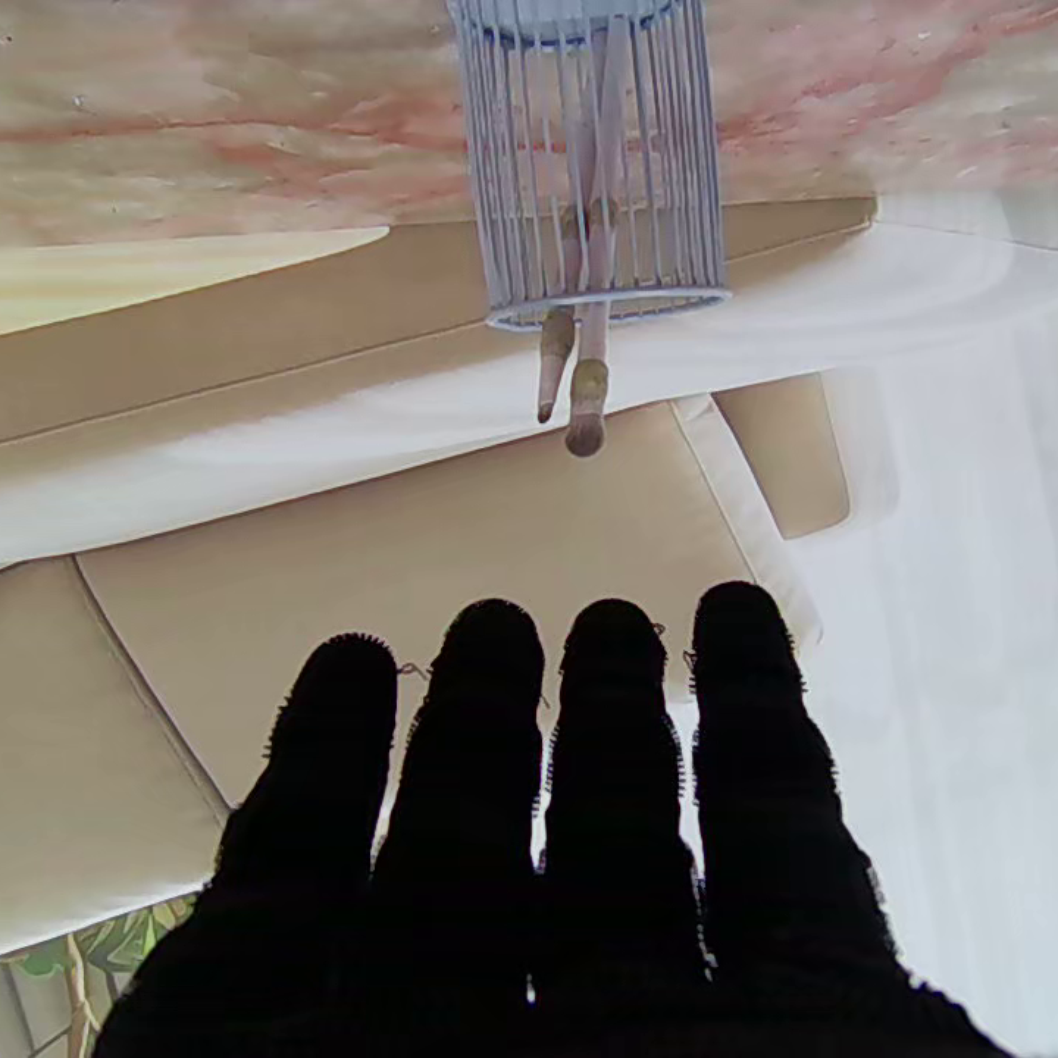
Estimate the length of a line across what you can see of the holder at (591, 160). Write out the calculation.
Real size ≈ 8.0 cm
Edges: (470, 168), (716, 143)
Apparent size = √((716 - 470)² + (168 - 143)²) = 247 px
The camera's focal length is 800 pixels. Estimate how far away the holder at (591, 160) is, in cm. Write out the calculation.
Distance = focal length · real size / apparent size = 800 · 8.0 / 247 = 25.9 cm
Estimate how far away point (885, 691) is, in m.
0.653
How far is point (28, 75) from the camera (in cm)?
26.5
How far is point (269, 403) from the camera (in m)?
0.502
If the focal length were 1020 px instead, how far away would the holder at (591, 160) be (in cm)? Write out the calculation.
Distance = focal length · real size / apparent size = 1020 · 8.0 / 247 = 33.0 cm
